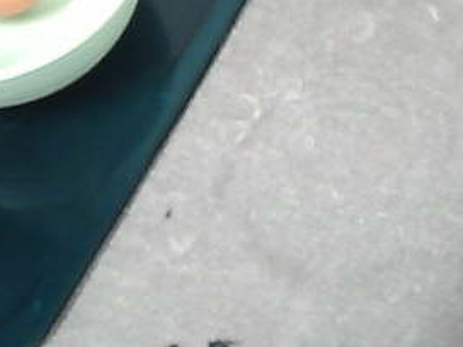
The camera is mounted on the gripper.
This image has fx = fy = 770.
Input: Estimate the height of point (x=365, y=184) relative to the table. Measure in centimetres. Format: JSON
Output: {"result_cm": 0.0}
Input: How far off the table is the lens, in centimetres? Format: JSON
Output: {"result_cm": 28.6}
